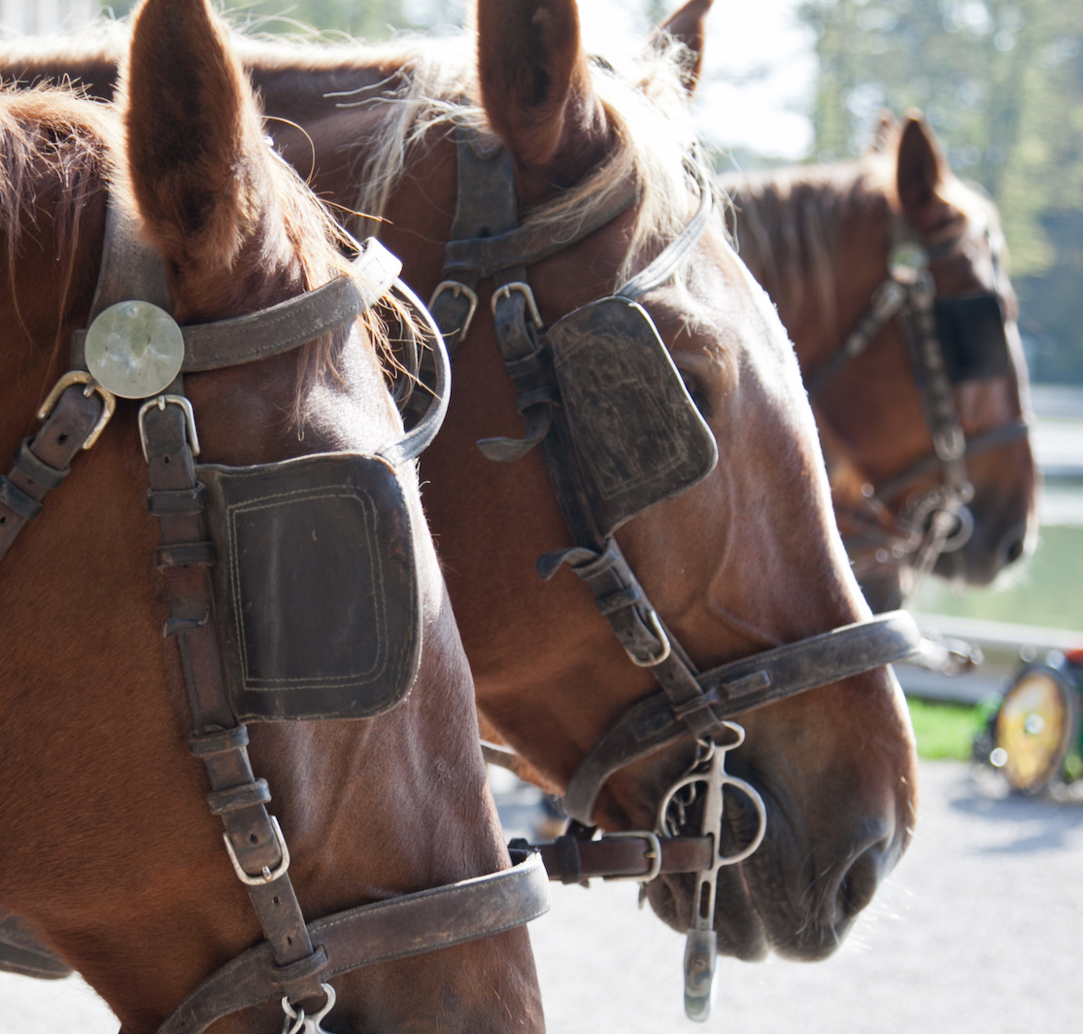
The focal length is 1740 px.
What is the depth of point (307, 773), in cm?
100.4
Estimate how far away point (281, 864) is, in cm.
99.3
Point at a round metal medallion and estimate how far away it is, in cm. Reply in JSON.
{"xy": [134, 349], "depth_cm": 96.3}
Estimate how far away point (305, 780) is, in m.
1.003
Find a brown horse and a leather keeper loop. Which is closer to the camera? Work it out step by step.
Brown horse: at (889, 379), depth: about 267.0 cm
Leather keeper loop: at (238, 797), depth: about 97.8 cm
Comparison: 97.8 < 267.0
Closer: leather keeper loop
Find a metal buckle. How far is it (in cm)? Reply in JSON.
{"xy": [87, 394], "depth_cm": 96.5}
